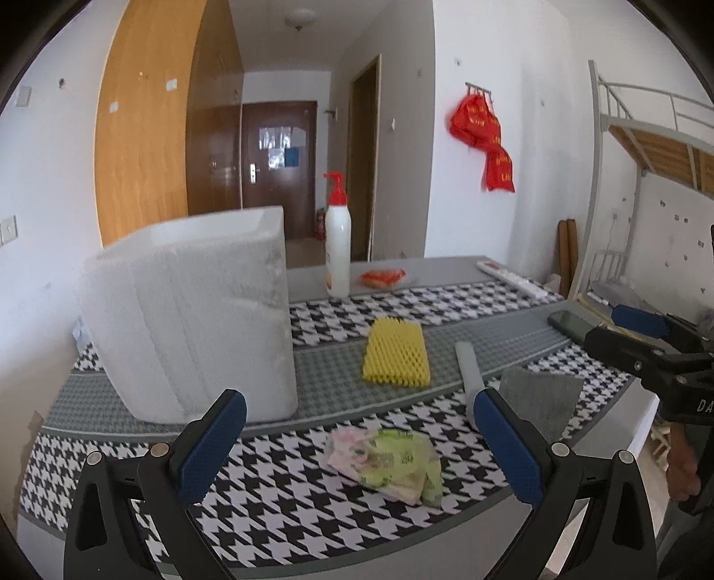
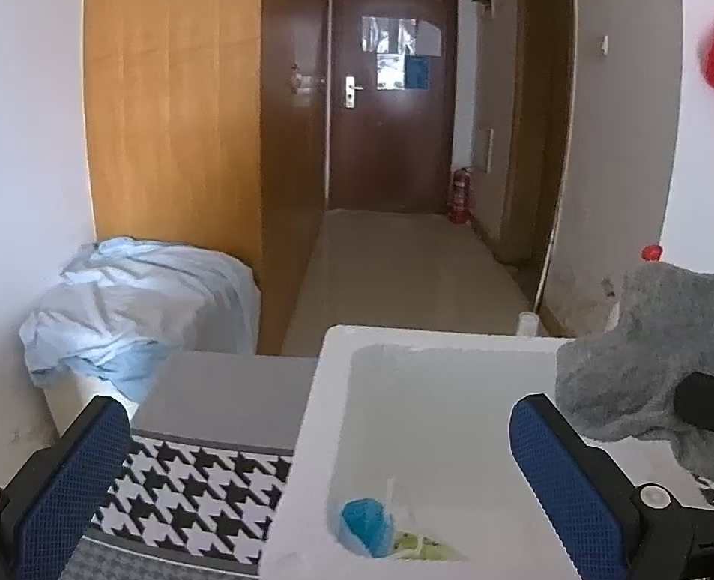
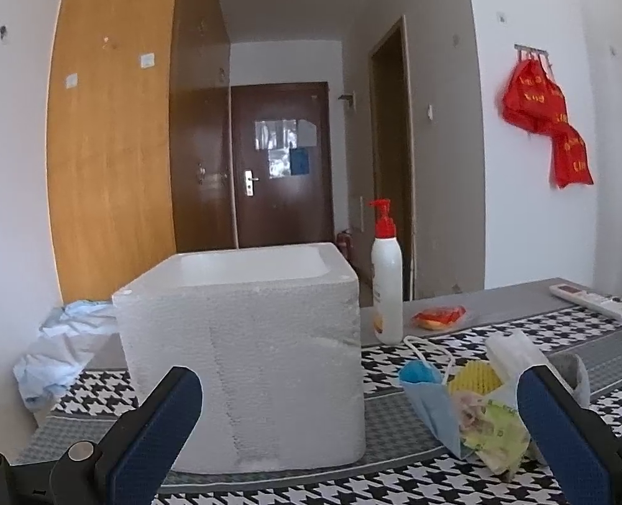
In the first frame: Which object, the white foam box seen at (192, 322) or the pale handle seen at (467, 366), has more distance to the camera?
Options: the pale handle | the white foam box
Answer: the pale handle
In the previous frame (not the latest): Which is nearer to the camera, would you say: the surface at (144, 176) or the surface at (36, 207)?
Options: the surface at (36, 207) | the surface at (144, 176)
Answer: the surface at (36, 207)
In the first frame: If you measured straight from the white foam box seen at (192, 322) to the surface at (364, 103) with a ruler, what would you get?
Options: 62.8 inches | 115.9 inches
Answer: 115.9 inches
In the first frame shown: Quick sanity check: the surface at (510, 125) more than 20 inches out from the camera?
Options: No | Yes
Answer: Yes
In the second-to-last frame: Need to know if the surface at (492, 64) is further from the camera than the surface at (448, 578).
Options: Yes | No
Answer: Yes
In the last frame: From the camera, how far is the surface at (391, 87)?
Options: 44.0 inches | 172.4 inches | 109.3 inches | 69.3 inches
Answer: 109.3 inches
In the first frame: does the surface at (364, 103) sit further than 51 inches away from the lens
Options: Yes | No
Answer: Yes
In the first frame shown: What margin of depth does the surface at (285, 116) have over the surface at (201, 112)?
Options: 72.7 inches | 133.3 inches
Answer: 72.7 inches
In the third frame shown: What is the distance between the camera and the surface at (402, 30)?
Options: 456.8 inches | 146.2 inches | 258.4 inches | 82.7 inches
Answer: 82.7 inches
